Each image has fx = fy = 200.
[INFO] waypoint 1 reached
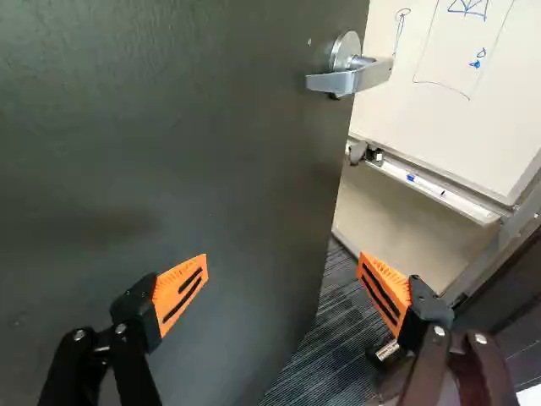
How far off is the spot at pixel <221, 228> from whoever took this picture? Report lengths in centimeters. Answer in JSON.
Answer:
{"value_cm": 26.1}
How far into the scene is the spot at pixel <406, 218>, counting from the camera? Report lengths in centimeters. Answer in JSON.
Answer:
{"value_cm": 90.1}
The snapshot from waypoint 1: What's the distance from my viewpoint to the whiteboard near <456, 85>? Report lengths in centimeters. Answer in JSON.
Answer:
{"value_cm": 50.5}
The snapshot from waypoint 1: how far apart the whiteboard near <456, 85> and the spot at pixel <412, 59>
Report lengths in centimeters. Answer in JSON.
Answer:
{"value_cm": 15.7}
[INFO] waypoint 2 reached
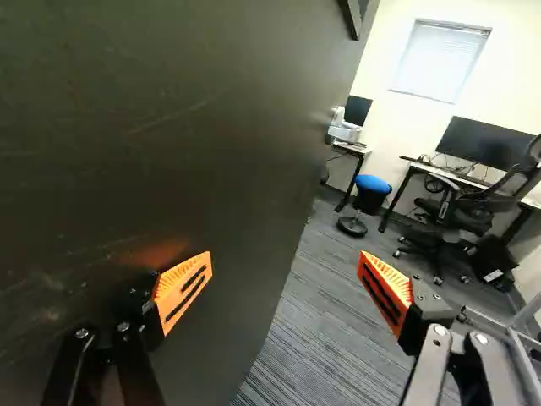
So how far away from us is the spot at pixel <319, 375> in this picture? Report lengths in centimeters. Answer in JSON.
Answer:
{"value_cm": 90.9}
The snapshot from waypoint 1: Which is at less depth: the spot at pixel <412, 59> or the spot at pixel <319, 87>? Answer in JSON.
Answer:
{"value": "spot at pixel <319, 87>"}
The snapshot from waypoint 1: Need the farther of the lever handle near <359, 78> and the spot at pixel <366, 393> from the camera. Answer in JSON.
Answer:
{"value": "spot at pixel <366, 393>"}
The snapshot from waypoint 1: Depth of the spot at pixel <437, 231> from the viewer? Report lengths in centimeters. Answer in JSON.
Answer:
{"value_cm": 79.3}
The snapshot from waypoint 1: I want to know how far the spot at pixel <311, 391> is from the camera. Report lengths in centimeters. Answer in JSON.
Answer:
{"value_cm": 76.5}
